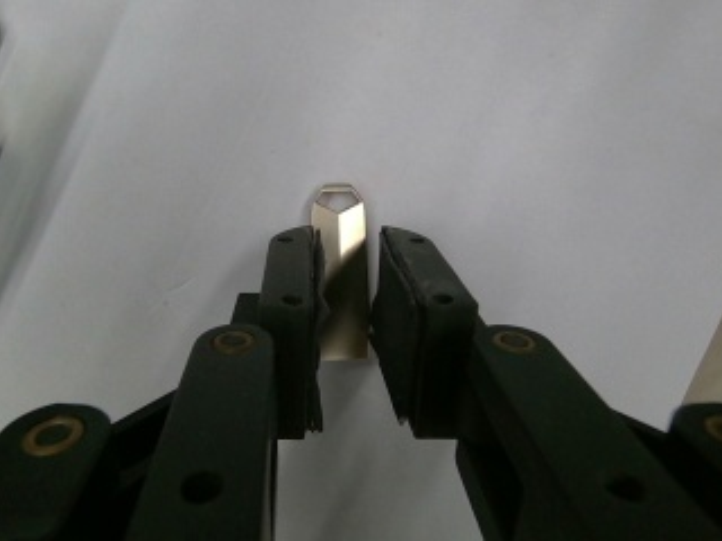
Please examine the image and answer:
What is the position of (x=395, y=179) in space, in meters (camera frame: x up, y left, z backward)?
(0.021, -0.008, -0.114)

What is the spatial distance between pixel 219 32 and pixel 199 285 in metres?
0.06

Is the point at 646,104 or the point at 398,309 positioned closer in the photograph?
the point at 398,309

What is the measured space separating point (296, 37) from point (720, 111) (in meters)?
0.10

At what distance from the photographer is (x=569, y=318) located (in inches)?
4.74

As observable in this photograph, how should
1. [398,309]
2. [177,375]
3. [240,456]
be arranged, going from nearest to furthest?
[240,456], [398,309], [177,375]

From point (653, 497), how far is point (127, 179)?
10.6 cm

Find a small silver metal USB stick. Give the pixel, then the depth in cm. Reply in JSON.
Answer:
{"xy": [341, 280], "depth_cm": 10.0}

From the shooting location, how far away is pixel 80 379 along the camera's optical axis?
104 millimetres

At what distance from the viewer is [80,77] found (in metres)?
0.10

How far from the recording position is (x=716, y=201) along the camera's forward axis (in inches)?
4.92

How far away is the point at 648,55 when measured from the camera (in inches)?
4.79

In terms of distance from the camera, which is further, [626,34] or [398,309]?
[626,34]

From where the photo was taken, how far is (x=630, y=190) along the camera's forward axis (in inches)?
4.80

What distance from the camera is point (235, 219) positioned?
0.356 feet

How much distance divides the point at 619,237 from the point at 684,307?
24mm

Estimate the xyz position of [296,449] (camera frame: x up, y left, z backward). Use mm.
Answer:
(-41, 15, -112)

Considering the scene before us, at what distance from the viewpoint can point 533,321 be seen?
119 millimetres
